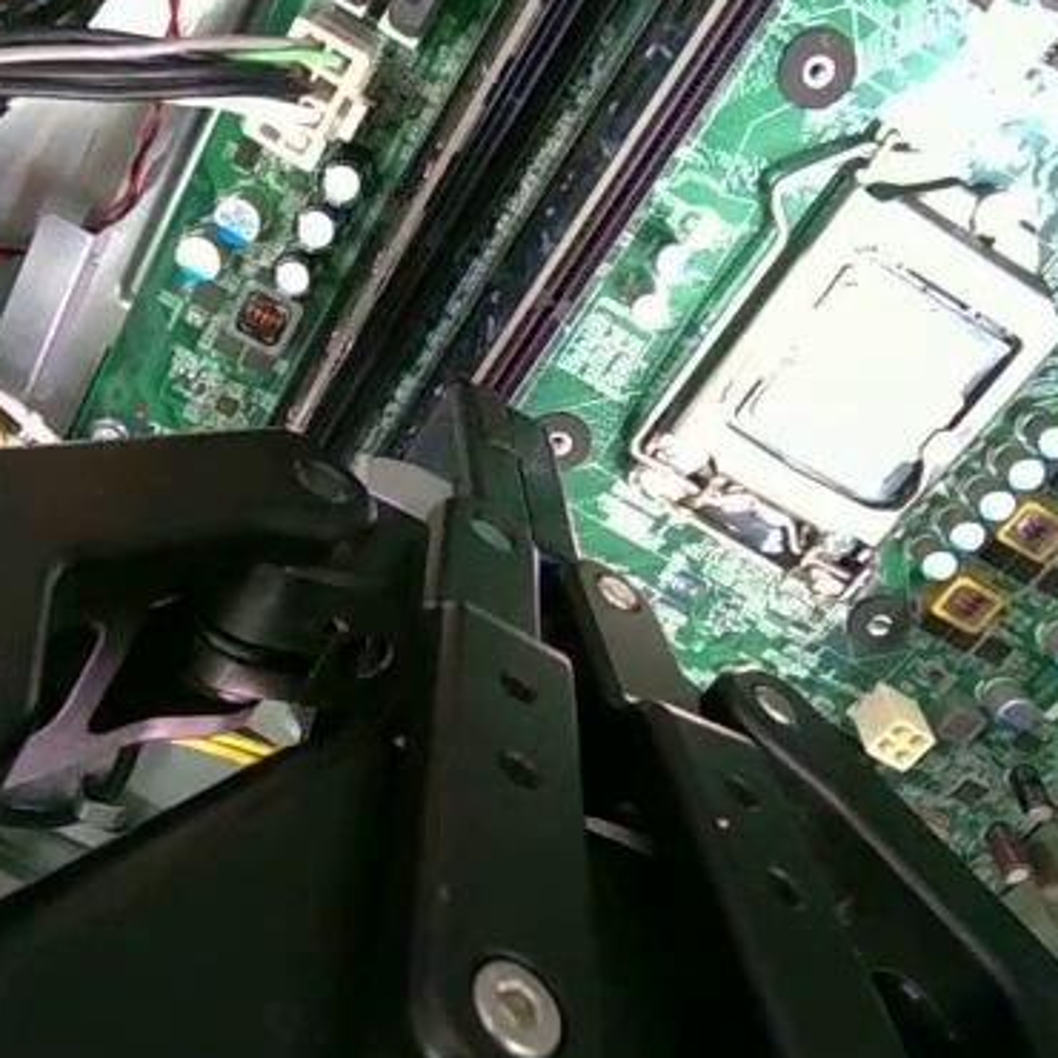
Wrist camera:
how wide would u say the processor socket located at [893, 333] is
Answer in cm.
5.5
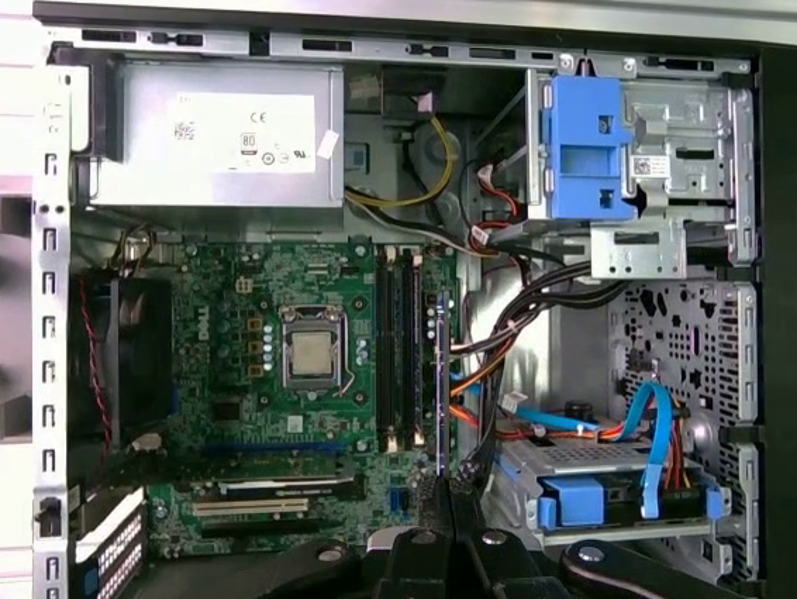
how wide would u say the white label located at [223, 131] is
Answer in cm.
4.2
